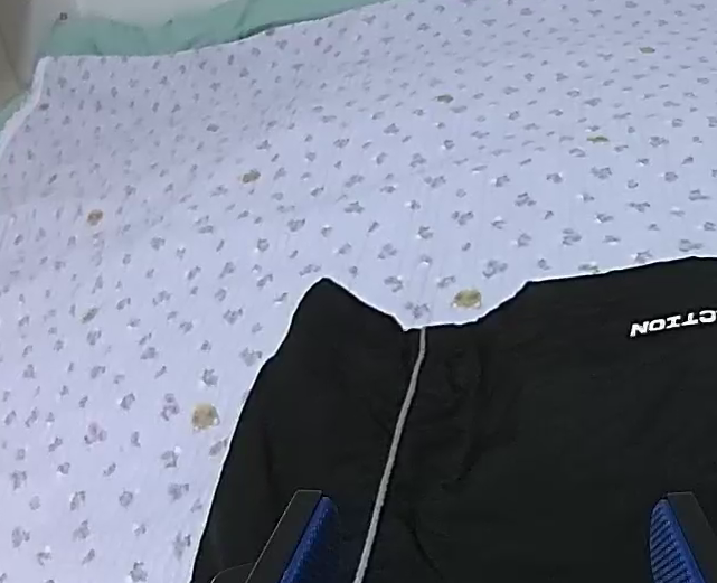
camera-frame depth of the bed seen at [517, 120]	25.9 in
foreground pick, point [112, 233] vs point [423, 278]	point [423, 278]
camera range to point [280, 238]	23.5 in
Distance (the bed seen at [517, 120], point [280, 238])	10.3 in
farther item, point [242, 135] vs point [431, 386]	point [242, 135]
